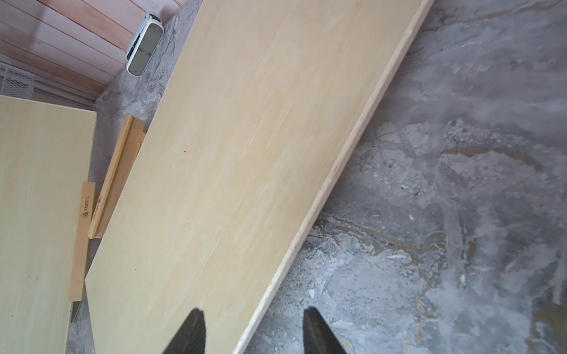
Find the depth of the flat board near column 241, row 158. Answer in a sentence.
The depth of the flat board near column 241, row 158 is 7.8 in.
Range to the spot at pixel column 49, row 253? Answer in a sentence.
The depth at the spot at pixel column 49, row 253 is 14.2 in.
How far back from the lens is the spot at pixel column 343, row 247? Answer in a sentence.
The spot at pixel column 343, row 247 appears at a camera distance of 7.1 in.
How far does the spot at pixel column 378, row 145 lie from the point of view of this shot? Answer in a sentence.
The spot at pixel column 378, row 145 has a depth from the camera of 7.0 in.
The spot at pixel column 359, row 195 closer than 9.3 in to the lens? Reply YES or NO.
YES.
Find the depth of the spot at pixel column 383, row 306. Answer in a sentence.
The depth at the spot at pixel column 383, row 306 is 6.3 in.
Estimate the distance between the camera and the spot at pixel column 395, row 161. Answer in a sentence.
The z-distance from the camera to the spot at pixel column 395, row 161 is 6.7 in.
